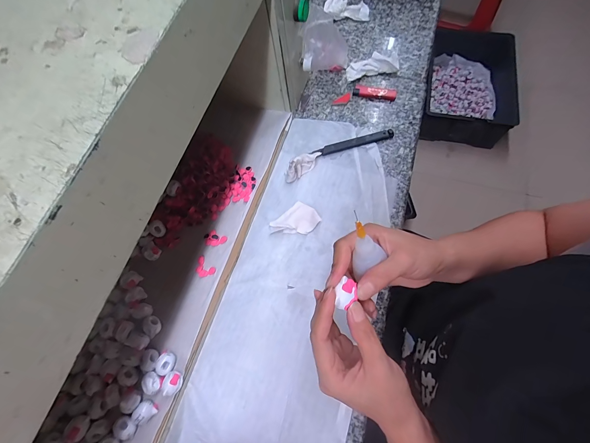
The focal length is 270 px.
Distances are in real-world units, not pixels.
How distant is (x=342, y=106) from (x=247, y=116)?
0.577 ft

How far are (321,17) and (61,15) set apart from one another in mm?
337

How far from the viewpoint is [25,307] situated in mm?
139

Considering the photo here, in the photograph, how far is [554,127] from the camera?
1414 millimetres

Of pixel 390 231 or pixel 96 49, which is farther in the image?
pixel 390 231

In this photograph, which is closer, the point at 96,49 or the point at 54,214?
the point at 54,214

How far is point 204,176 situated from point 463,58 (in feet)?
6.688

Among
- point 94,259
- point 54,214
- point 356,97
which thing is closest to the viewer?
point 54,214

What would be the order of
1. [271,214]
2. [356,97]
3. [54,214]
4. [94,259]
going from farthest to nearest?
[356,97]
[271,214]
[94,259]
[54,214]

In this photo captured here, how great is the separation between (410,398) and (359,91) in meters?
0.481

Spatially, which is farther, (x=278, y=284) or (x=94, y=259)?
(x=278, y=284)

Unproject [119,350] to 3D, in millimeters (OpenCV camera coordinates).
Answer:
(-229, 167, 358)

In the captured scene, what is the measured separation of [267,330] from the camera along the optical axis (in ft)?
1.224

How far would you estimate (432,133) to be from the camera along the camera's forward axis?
1416 mm

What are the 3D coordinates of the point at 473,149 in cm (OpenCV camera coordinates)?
(96.0, -38.7, 148.2)

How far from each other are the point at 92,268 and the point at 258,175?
0.293 meters

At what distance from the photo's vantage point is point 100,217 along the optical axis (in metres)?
0.167

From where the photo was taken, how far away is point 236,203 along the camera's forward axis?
428 mm

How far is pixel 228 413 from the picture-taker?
0.345 metres

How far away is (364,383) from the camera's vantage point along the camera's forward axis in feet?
0.694

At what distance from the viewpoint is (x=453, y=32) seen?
5.631 feet

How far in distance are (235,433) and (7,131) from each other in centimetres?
36.9

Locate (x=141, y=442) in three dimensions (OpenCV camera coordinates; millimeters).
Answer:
(-182, 263, 327)
